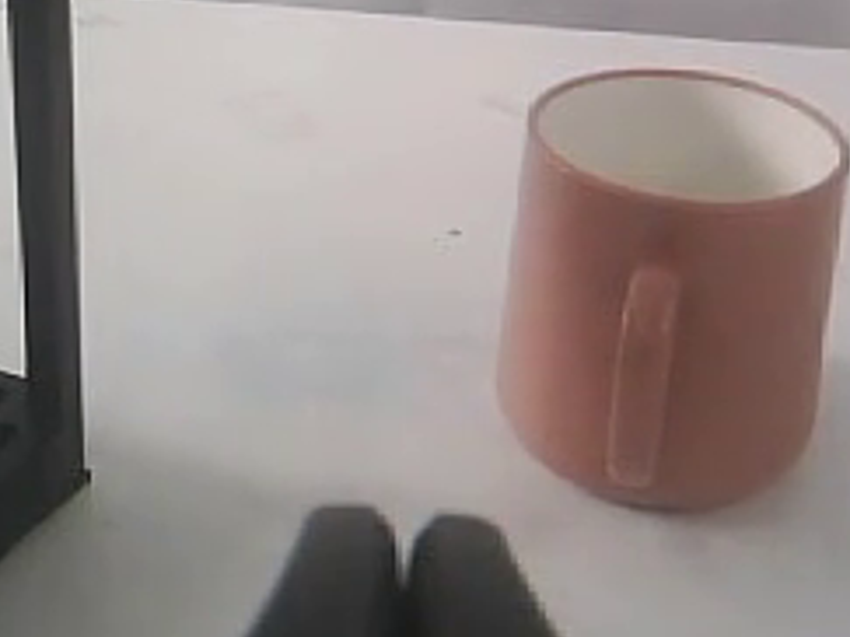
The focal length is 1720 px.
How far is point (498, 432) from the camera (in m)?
0.47
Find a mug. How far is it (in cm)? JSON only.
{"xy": [603, 379], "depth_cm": 42.3}
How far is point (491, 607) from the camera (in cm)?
10.2
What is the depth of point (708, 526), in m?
0.44
